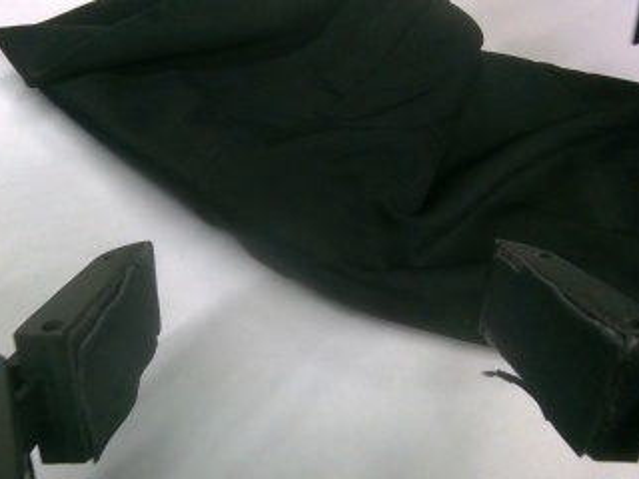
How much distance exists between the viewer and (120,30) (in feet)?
0.542

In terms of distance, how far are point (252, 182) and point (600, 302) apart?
4.50 inches

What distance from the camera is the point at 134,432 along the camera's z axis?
11.0 centimetres

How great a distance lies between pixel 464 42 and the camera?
243 millimetres

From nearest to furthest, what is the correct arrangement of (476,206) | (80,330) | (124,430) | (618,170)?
(80,330), (124,430), (476,206), (618,170)

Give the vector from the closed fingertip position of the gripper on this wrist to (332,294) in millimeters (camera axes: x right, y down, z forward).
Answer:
(6, 11, 32)

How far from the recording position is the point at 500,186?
0.197 metres

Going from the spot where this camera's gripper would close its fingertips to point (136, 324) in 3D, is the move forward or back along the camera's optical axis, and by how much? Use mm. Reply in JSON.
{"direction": "back", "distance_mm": 32}

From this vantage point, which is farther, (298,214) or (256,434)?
(298,214)

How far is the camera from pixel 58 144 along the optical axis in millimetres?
146

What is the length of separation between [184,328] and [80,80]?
0.343ft

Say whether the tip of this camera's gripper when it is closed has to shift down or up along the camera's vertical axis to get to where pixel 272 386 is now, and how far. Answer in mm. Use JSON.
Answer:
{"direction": "down", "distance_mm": 36}

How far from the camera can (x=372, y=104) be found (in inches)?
8.17

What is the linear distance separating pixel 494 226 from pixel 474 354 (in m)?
0.059

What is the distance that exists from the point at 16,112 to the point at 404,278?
15.2cm

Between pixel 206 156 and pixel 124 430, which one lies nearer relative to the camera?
pixel 124 430

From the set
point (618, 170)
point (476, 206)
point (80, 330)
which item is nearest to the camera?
point (80, 330)

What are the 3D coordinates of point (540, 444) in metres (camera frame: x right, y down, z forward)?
(0.071, 0.067, 0.147)

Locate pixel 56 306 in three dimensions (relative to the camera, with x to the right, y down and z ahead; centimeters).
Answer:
(-4.2, 1.1, 6.6)

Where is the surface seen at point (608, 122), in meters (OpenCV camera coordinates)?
(0.152, -0.062, 0.244)

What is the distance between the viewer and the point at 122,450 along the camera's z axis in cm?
10.7

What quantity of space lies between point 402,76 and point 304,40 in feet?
0.171

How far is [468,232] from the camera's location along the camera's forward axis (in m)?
0.178

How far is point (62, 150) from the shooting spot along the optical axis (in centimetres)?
14.5

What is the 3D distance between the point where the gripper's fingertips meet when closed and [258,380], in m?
0.041

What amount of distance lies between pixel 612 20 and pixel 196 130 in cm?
35.9
